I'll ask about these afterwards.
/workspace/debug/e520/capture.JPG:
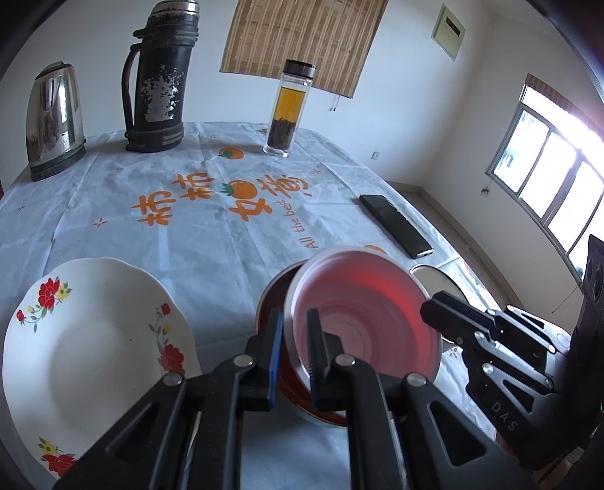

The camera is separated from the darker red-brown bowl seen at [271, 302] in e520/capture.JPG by 14.3 cm.
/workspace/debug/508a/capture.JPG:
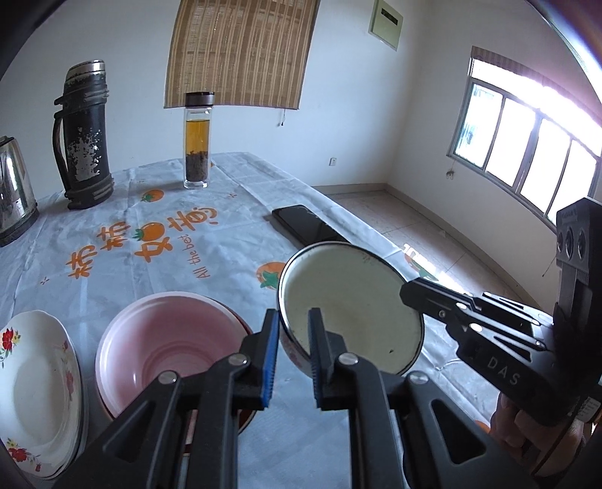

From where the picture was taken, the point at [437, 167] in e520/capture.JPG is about 271.5 cm away.
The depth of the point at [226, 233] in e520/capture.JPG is 26.0 cm.
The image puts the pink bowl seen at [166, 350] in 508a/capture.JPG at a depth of 16.7 cm.
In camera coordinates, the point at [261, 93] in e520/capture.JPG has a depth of 142.3 cm.
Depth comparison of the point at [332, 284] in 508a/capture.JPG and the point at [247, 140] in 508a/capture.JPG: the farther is the point at [247, 140] in 508a/capture.JPG.
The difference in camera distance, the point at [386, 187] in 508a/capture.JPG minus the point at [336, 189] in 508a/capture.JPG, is 50.5 cm.
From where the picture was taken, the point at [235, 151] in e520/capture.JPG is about 43.4 cm away.
